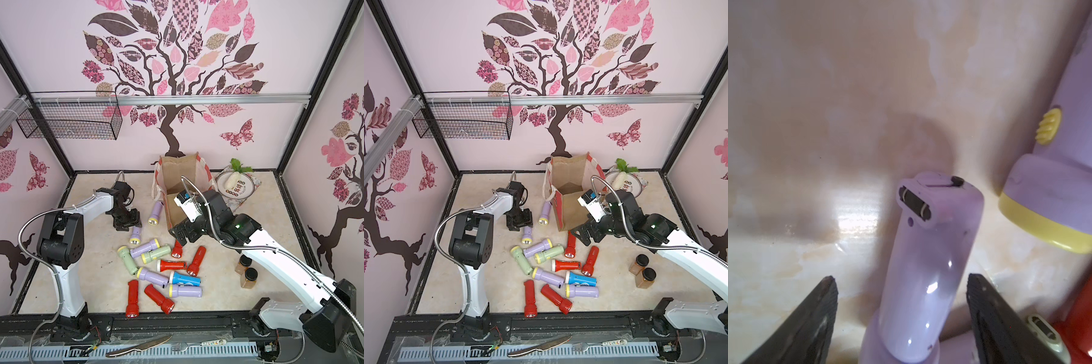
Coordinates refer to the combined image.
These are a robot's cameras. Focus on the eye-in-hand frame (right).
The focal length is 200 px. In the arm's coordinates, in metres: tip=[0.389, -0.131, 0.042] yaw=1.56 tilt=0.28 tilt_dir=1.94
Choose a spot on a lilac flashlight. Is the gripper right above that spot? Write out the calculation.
Lilac flashlight: at (934, 239)
Going straight down, the gripper lands at: (900, 290)
Error right in the picture ≈ 0.012 m
Error up in the picture ≈ 0.030 m
Picture right, in the arm's axes = (cos(yaw), sin(yaw)) = (cos(1.56), sin(1.56)) = (0.011, 1.000)
Picture up, in the arm's axes = (-sin(yaw), cos(yaw)) = (-1.000, 0.011)
Move = error right × picture right + error up × picture up = 0.012 × (0.011, 1.000) + 0.030 × (-1.000, 0.011) = (-0.030, 0.012) m
Goal = tip + move = (0.389, -0.131) + (-0.030, 0.012) = (0.359, -0.119) m
Length of the move = √((-0.030)² + 0.012²) = 0.032 m
Lined up (within 0.02 m)? 0.032 ≥ 0.02, so no
